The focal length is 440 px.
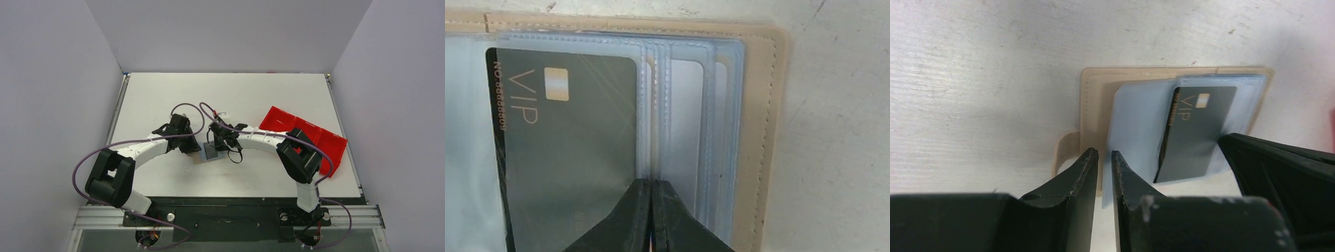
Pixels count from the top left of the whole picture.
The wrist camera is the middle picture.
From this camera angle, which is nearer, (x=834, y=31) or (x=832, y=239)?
(x=834, y=31)

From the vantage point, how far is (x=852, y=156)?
0.149 m

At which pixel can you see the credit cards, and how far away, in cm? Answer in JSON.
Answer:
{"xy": [688, 120], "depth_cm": 14.9}

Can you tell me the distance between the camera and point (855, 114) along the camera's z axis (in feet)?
0.474

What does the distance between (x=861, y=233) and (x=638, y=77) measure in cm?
9.7

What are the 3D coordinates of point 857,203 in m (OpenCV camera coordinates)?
(0.067, 0.027, 0.154)

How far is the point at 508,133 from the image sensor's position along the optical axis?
16.1cm

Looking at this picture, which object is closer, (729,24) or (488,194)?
(729,24)

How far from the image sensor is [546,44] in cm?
14.9

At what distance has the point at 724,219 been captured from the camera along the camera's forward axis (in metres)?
0.162

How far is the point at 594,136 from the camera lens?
0.155 m

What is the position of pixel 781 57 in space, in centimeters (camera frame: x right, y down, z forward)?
(3.7, -2.2, 14.2)

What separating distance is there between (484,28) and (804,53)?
11.0cm

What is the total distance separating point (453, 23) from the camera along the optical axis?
156mm

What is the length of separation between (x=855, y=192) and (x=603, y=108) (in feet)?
0.303

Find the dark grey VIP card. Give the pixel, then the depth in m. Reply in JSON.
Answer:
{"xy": [567, 145], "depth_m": 0.158}

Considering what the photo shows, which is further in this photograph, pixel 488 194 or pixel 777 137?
pixel 488 194

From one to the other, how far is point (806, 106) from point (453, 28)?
0.127 metres

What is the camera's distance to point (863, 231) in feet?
0.516
